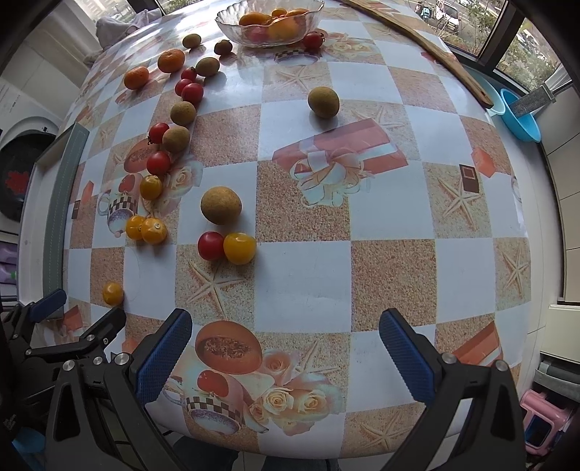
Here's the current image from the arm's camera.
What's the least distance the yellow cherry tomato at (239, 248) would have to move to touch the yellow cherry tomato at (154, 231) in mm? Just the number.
57
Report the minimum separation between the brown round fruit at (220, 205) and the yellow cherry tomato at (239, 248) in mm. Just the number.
10
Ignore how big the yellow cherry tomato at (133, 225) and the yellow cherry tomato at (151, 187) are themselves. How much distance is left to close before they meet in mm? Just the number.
15
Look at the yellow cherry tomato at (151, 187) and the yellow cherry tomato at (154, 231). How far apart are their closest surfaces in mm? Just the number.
20
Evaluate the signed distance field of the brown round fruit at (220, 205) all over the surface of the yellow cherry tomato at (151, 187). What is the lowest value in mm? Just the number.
53
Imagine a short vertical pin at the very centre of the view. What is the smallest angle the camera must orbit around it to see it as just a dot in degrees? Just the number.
12
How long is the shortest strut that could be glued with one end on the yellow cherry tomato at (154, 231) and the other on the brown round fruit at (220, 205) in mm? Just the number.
41
